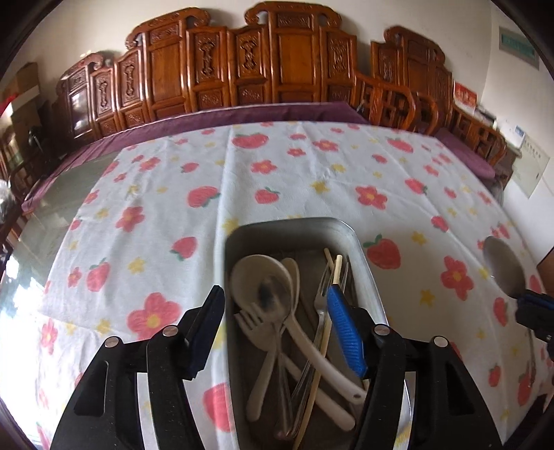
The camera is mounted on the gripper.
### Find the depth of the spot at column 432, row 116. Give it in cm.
~56.2cm

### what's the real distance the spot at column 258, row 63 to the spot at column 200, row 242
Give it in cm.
~107.9cm

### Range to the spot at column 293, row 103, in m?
~0.951m

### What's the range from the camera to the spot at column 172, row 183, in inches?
~13.2in

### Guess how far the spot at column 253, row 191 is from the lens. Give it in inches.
~12.4in

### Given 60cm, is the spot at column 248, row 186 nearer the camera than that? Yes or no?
yes

